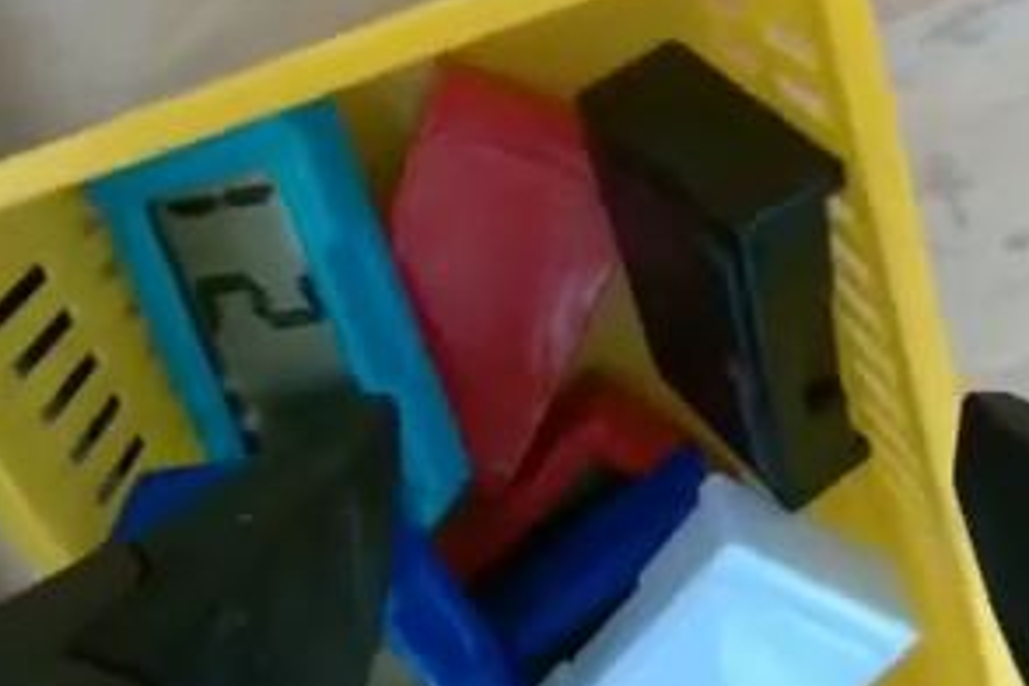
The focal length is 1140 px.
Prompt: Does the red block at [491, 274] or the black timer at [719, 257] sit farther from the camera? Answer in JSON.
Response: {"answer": "red block"}

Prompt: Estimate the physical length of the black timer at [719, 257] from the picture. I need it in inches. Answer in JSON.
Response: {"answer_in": 2.4}

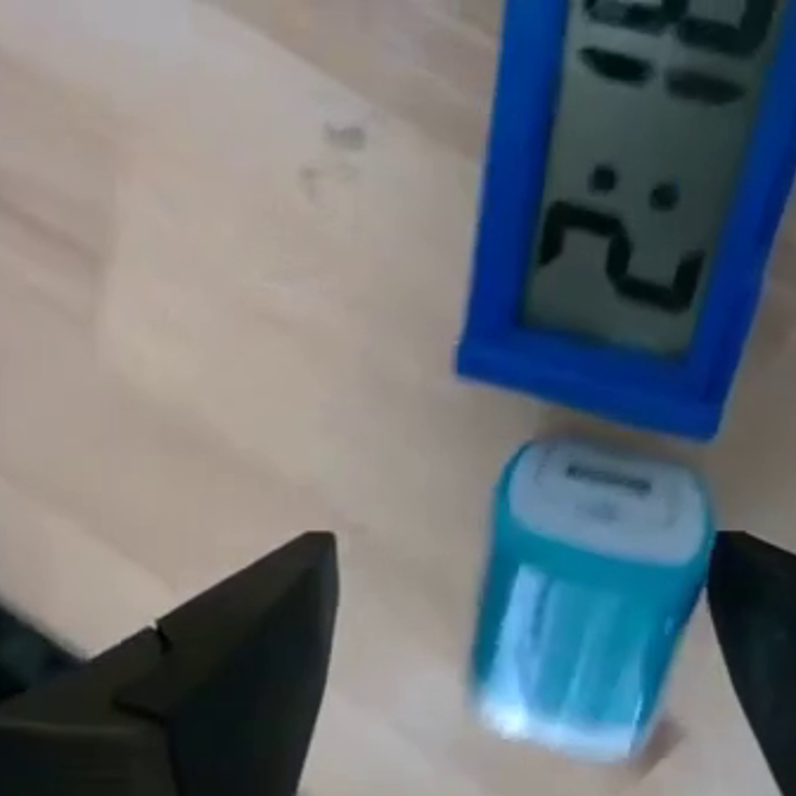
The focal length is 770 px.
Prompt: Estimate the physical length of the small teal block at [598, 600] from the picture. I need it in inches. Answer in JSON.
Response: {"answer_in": 1.7}

